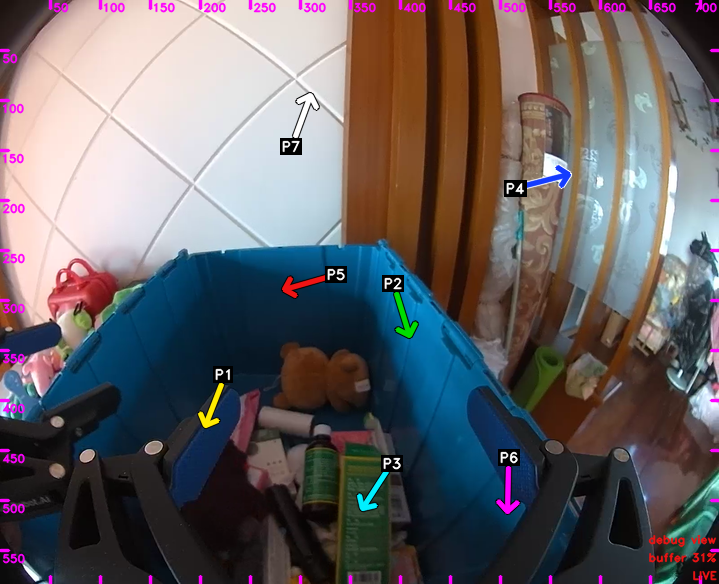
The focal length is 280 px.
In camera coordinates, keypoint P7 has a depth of 60 cm.
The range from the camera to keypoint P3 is 22 cm.
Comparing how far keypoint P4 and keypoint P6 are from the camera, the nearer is keypoint P6.
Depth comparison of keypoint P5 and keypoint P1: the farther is keypoint P5.
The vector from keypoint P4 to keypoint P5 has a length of 107 cm.
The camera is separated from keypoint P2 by 33 cm.
